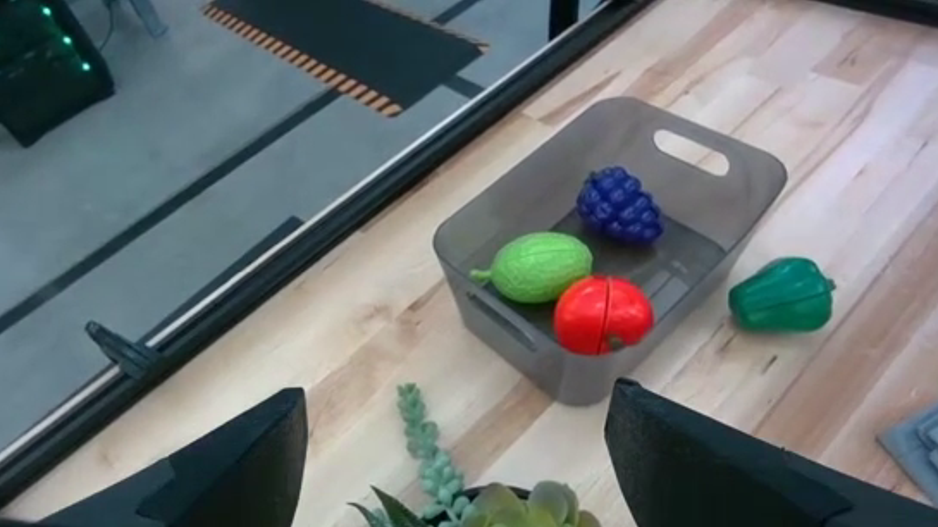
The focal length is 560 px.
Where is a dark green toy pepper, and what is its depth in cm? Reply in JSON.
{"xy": [783, 295], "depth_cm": 33.6}
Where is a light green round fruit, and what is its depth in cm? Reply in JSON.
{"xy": [543, 267], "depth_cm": 37.4}
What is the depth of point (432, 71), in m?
2.082
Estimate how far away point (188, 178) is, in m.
2.009
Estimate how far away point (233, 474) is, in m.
0.072
